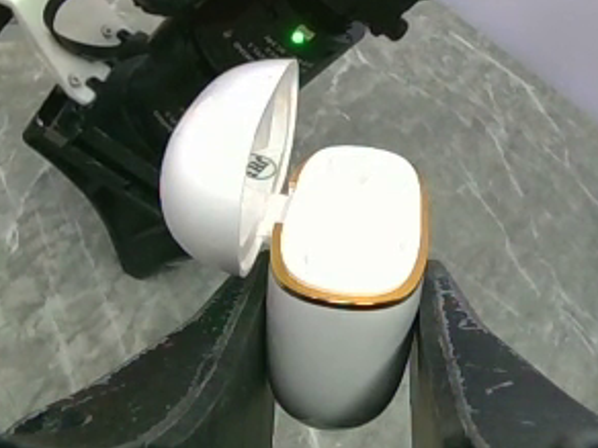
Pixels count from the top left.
The surface at (500, 328) is how far from the camera in centimetres? Number only. Answer: 52.8
What's the straight distance from the surface at (515, 332) over to the surface at (500, 328) in centimetres? Number only. Answer: 1.1
What's the depth of the surface at (515, 332) in this frame in centimetres? Number only. Answer: 53.0
What's the depth to the surface at (398, 189) in centimetres? Number only. Answer: 12.7
What is the depth value of the surface at (97, 408) in centimetres? Number only. Answer: 8.2
please estimate depth for the surface at (488, 250)
[centimetres] Number only. Answer: 57.7
At what distance from the camera does the surface at (506, 72) appear in centimetres? Number only. Answer: 77.0
